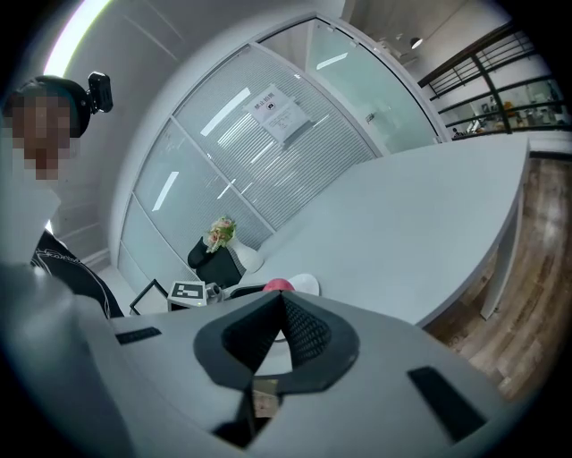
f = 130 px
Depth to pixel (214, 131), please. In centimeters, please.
~96.4 cm
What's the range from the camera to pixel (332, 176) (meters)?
~1.017 m
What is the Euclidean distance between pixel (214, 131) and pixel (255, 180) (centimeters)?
~59.7 cm
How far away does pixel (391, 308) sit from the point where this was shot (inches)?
~4.8 in
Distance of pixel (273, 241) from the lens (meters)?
~0.935 m
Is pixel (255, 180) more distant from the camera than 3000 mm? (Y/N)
N
